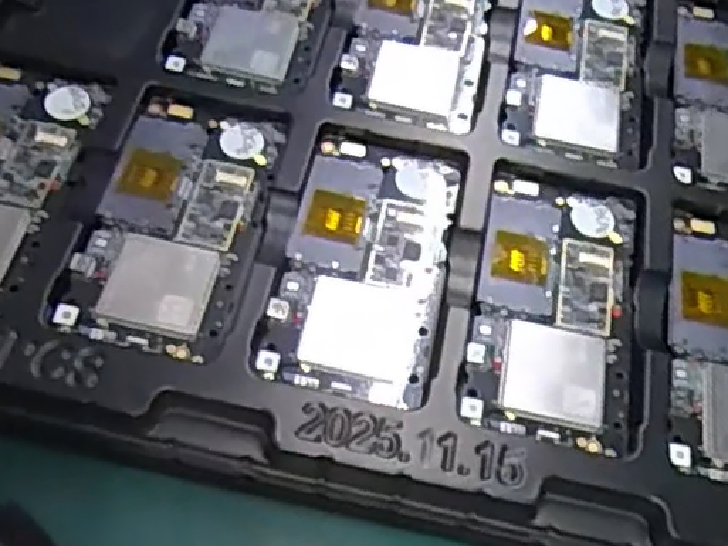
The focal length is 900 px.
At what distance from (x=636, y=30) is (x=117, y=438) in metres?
0.330

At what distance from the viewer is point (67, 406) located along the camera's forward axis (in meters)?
0.343

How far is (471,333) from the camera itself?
14.72 inches

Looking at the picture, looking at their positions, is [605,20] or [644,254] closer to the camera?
[644,254]

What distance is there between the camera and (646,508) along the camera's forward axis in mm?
343

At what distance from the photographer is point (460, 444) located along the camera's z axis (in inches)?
13.58

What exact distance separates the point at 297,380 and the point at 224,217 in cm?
8.3

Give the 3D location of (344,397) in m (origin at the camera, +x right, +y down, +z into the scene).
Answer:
(-0.008, 0.048, 0.353)

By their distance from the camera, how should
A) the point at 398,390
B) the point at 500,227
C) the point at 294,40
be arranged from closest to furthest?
the point at 398,390 → the point at 500,227 → the point at 294,40

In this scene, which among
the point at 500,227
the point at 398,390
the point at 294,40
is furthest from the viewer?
the point at 294,40

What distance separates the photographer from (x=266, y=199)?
1.304ft

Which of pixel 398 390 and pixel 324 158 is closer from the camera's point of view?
pixel 398 390

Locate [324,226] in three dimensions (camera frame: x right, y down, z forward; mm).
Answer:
(-17, -21, 391)

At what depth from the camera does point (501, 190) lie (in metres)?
0.414

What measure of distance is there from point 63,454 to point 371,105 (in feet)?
0.678

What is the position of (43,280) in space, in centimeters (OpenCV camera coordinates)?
(-13.1, 0.3, 36.9)

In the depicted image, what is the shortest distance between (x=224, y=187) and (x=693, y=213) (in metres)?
0.215

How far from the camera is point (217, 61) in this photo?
438 mm

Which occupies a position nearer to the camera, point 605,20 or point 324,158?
point 324,158

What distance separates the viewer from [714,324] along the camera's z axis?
1.271ft

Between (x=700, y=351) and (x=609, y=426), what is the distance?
0.055m

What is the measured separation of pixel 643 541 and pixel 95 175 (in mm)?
272

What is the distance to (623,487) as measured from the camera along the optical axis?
345 mm
